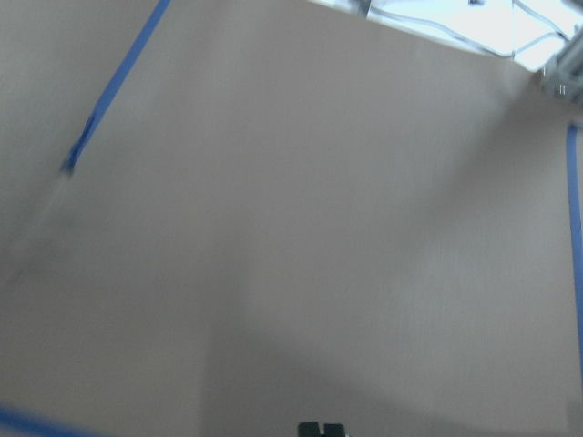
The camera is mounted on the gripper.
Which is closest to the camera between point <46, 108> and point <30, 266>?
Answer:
Point <30, 266>
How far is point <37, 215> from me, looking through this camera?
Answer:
288 millimeters
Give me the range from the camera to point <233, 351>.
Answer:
270 millimeters
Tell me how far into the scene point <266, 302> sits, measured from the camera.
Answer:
287 millimeters
